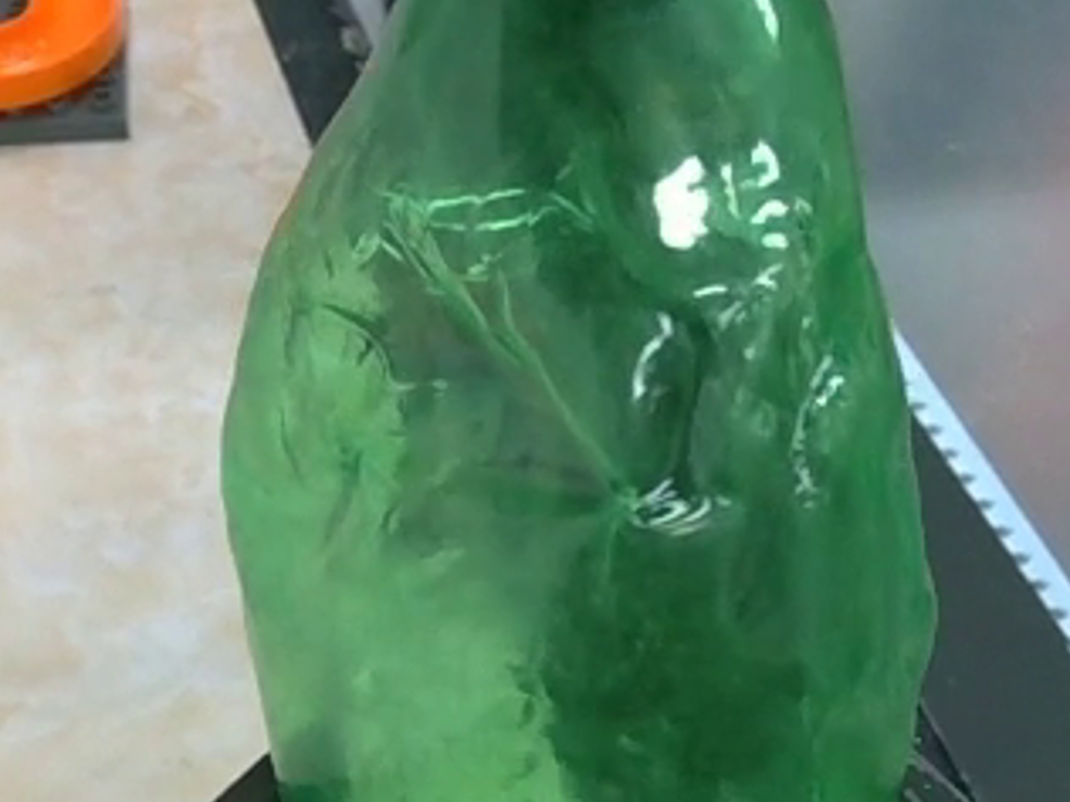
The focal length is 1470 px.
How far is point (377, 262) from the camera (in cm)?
9.2
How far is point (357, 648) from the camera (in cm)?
10.0
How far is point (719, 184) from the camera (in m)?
0.092
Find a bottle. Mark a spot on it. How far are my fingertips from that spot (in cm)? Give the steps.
Where the fingertips would meet: pixel (592, 753), depth ≈ 14.9 cm
Bottle: pixel (590, 529), depth ≈ 9.3 cm
Forward = object depth − fingertip depth = 9.3 − 14.9 = -5.6 cm
Right of the fingertips ≈ 0.0 cm
Down from the fingertips ≈ -2.1 cm
Total distance = √(forward² + right² + down²) = √((-5.6)² + 0.0² + (-2.1)²) = 6.0 cm
